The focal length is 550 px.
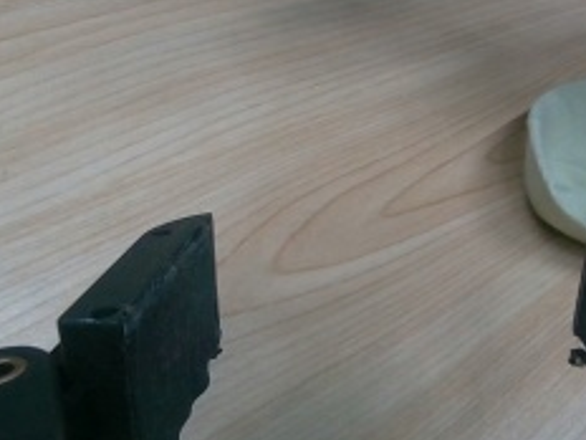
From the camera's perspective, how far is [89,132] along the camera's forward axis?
16.8 centimetres

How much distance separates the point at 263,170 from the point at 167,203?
0.030 m

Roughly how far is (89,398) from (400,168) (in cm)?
13.1

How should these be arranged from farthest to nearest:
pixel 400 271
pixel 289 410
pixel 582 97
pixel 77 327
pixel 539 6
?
pixel 539 6 > pixel 582 97 > pixel 400 271 > pixel 289 410 > pixel 77 327

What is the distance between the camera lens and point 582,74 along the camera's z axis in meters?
0.230

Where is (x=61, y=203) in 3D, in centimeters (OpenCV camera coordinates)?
(-6.0, -0.4, 15.1)

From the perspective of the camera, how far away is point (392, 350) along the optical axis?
13.5 centimetres

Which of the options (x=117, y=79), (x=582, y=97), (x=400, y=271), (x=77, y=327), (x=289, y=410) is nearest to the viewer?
(x=77, y=327)

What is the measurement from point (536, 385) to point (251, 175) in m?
0.098

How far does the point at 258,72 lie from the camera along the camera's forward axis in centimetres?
19.8

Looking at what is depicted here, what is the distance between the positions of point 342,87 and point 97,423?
0.156 m

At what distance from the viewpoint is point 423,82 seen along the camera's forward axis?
0.685 ft

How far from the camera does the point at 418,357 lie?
135mm

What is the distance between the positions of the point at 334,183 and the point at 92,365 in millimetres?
112

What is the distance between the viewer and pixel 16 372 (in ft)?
0.215

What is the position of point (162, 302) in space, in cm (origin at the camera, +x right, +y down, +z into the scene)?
(-1.7, 1.1, 7.5)

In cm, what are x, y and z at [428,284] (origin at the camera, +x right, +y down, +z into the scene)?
(3.8, 1.8, 14.9)

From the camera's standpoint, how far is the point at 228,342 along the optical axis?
0.432ft

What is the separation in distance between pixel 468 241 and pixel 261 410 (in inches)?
3.17

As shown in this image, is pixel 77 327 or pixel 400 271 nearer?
pixel 77 327

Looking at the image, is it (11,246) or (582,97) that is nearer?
(11,246)

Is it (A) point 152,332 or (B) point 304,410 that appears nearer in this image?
(A) point 152,332

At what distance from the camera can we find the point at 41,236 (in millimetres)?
144
